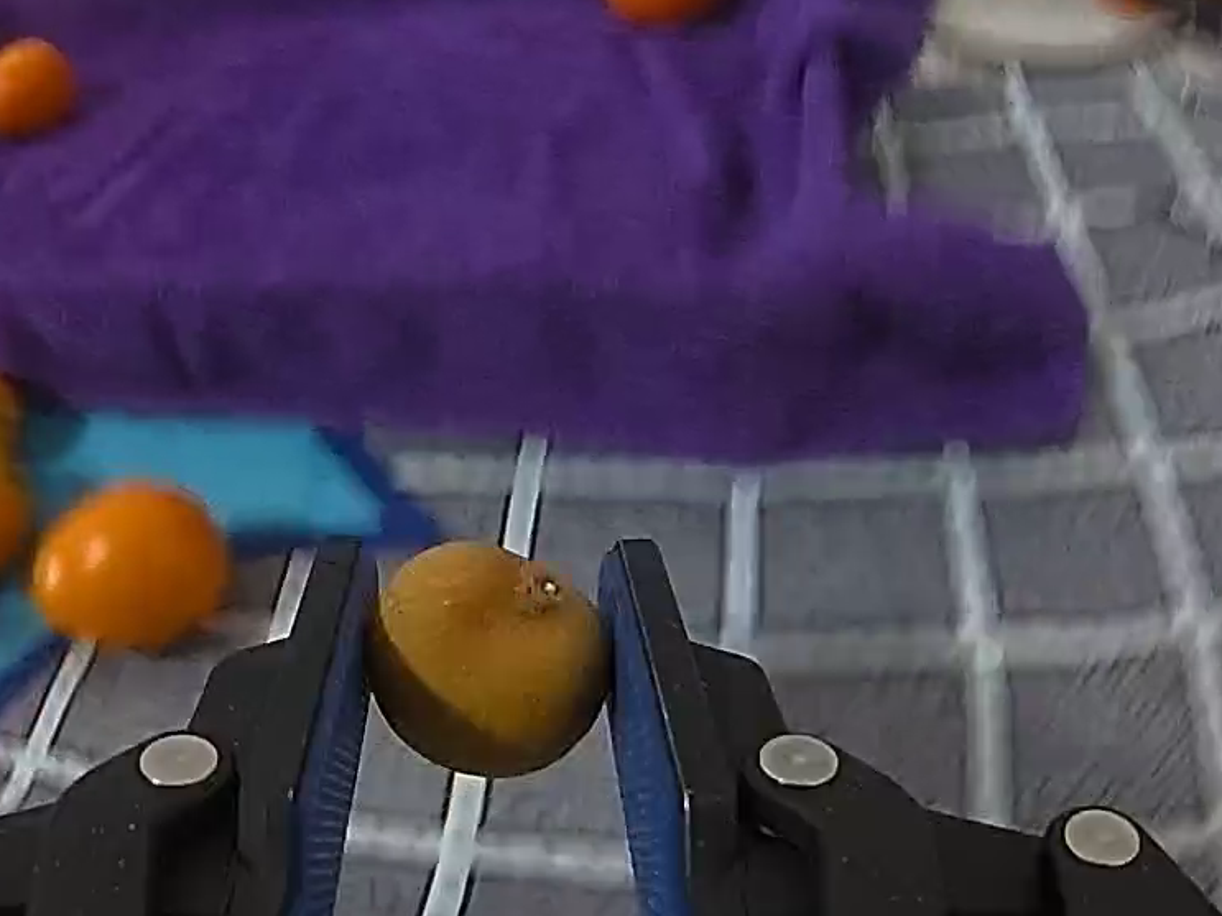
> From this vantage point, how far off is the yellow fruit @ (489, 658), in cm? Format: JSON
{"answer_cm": 9.2}
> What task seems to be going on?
A gripper seems to be picking up or moving a piece of fruit.
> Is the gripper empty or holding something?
It is holding a round brownish fruit between its jaws.
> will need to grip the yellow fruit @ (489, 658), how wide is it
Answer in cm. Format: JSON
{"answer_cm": 2.5}
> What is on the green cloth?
The cloth is actually purple, and there are small round orange objects on it.
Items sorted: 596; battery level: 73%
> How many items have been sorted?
596 items
